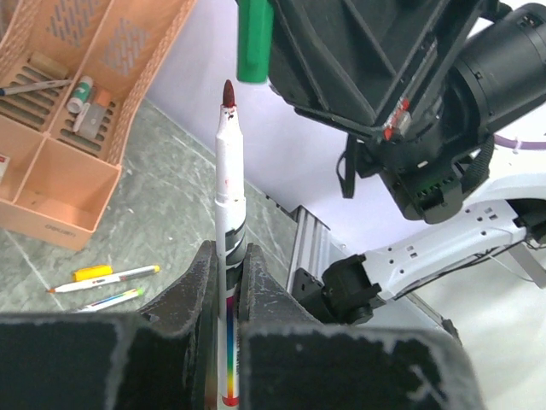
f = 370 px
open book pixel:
open book not visible
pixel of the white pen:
(228, 196)
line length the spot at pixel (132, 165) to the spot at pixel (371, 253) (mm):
382
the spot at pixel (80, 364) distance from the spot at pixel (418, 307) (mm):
1039
